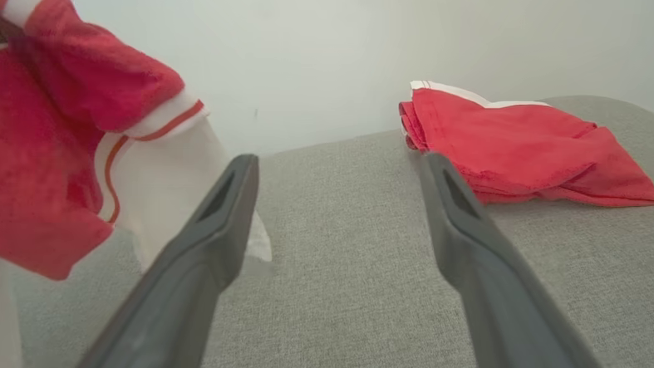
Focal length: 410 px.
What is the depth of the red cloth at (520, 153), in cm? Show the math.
Physical size ≈ 17.1 cm
Edge pixels: (406, 133), (647, 177)
Apparent size = √((647 − 406)² + (177 − 133)²) = 245 px
Depth = focal length × physical size / apparent size = 410 × 17.1 / 245 = 28.6 cm
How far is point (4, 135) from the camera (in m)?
0.139
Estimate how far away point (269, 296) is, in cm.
24.8
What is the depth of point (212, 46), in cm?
53.9
